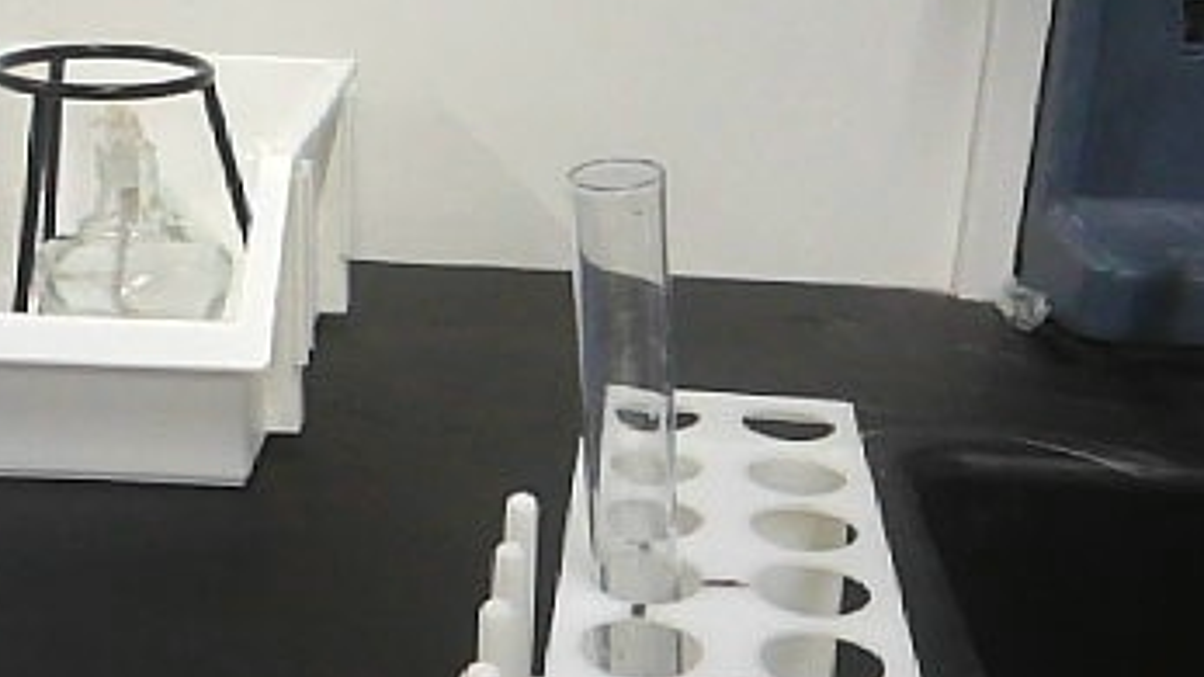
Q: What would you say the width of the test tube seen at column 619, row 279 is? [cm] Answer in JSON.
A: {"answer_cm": 1.7}
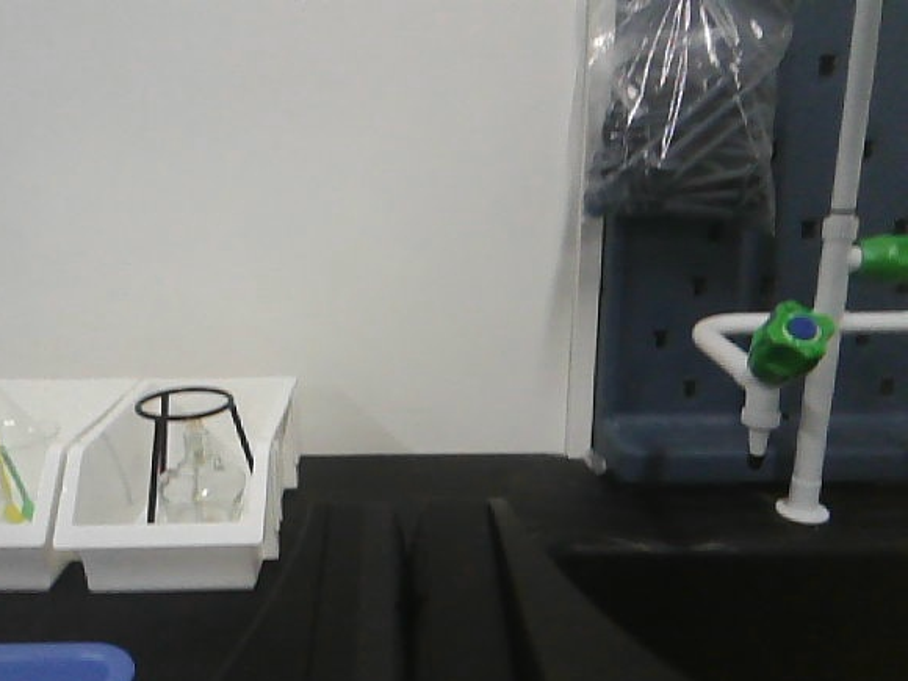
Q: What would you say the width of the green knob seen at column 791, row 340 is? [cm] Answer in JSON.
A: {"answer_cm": 5.3}
